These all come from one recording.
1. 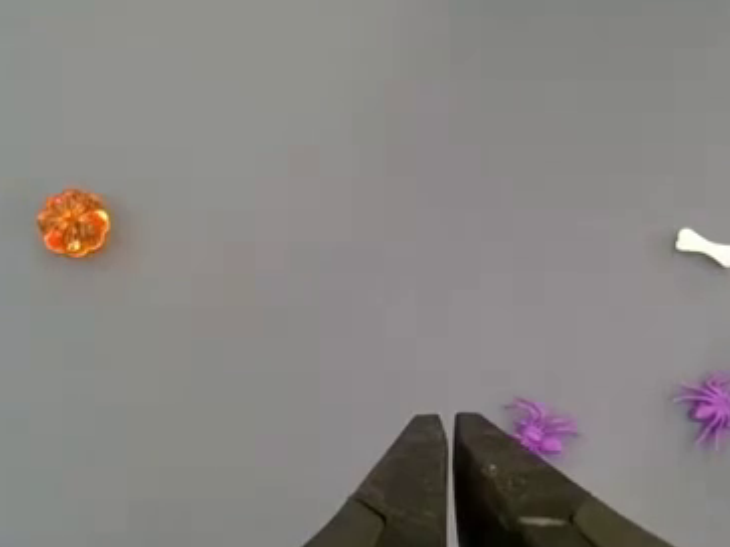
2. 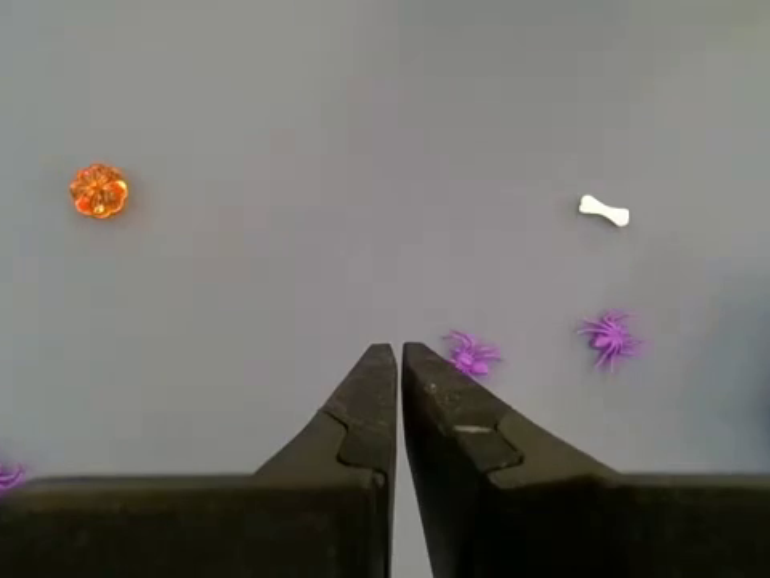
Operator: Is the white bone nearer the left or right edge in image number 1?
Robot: Right
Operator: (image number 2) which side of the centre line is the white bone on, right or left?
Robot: Right
